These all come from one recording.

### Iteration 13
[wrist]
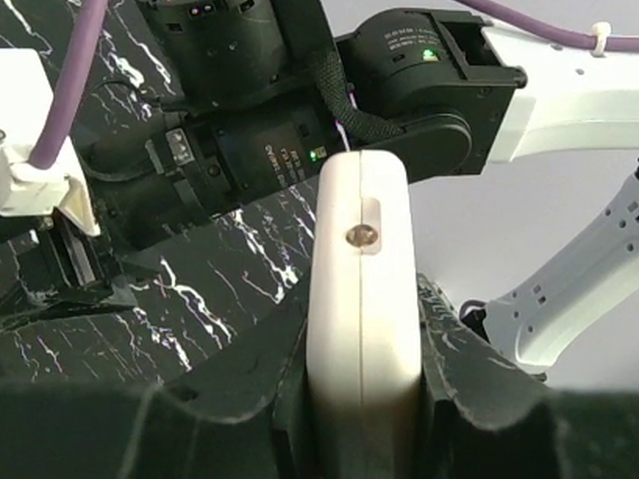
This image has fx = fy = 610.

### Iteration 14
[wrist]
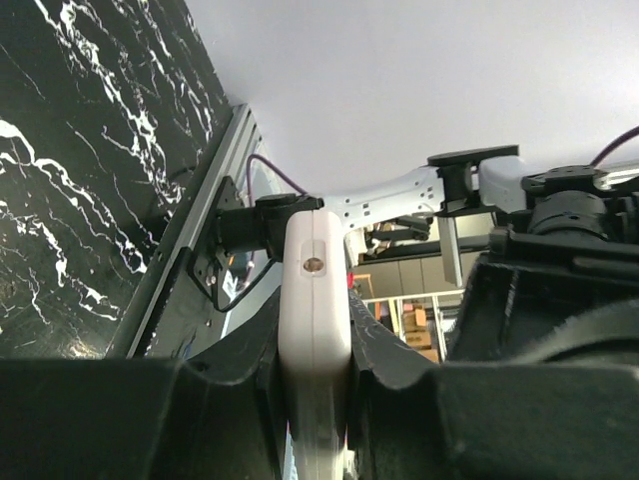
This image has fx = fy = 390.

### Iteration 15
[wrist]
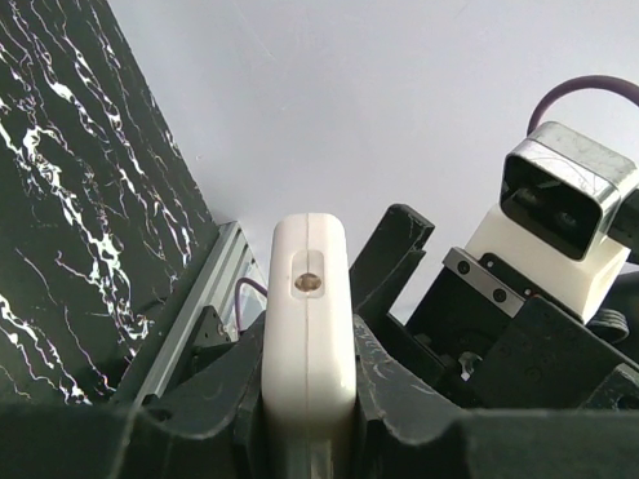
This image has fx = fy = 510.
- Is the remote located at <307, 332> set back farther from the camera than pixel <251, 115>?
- No
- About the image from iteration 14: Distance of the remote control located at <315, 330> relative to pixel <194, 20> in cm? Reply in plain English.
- Measured point to point, pixel <194, 20> and the remote control located at <315, 330> are 65 cm apart.
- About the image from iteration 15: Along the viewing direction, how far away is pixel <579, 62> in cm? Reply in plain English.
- Pixel <579, 62> appears at a camera distance of 67 cm.
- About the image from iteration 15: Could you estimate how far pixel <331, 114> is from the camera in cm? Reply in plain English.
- Relative to the camera, pixel <331, 114> sits at a depth of 72 cm.
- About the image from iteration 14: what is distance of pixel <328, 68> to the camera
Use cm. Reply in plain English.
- The estimated depth of pixel <328, 68> from the camera is 69 cm.
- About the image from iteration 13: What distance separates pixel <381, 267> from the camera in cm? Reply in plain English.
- The distance from the camera to pixel <381, 267> is 9 cm.
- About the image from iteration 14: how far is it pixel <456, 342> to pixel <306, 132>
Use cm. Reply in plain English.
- The estimated distance from pixel <306, 132> to pixel <456, 342> is 66 cm.
